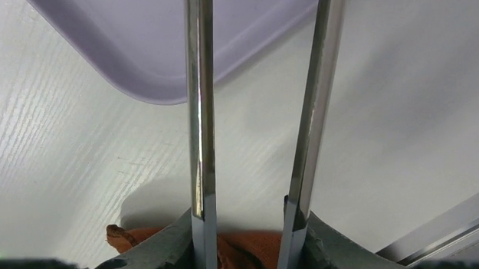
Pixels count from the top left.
### Using the reddish-brown cloth at (247, 250) as the anchor, say whether the lilac tray at (116, 16) is right or left of it in the image.
Left

### Would the fingertips move past the lilac tray at (116, 16) with the gripper advancing 100 millimetres? Reply YES or NO.
YES

### The reddish-brown cloth at (247, 250) won't move. To reach it, does the lilac tray at (116, 16) go up or down in the image?
Down

